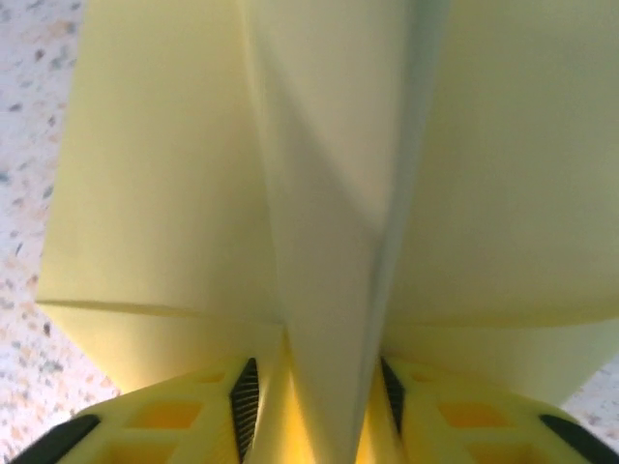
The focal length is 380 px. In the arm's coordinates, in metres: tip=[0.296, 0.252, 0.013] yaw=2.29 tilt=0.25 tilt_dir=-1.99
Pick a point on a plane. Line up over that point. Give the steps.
Plane: pixel (328, 194)
Where the gripper would land: (316, 376)
Gap right in the picture ≈ 0.003 m
Gap up in the picture ≈ 0.044 m
Picture right, in the arm's axes = (cos(yaw), sin(yaw)) = (cos(2.29), sin(2.29)) = (-0.659, 0.752)
Picture up, in the arm's axes = (-sin(yaw), cos(yaw)) = (-0.752, -0.659)
Move = gap right * picture right + gap up * picture up = 0.003 * (-0.659, 0.752) + 0.044 * (-0.752, -0.659) = (-0.035, -0.027) m
New position = tip + move = (0.296, 0.252) + (-0.035, -0.027) = (0.261, 0.225) m
Length of the move = sqrt((-0.035)^2 + (-0.027)^2) = 0.044 m
Already lined up (within 0.02 m)? 0.044 >= 0.02, so no
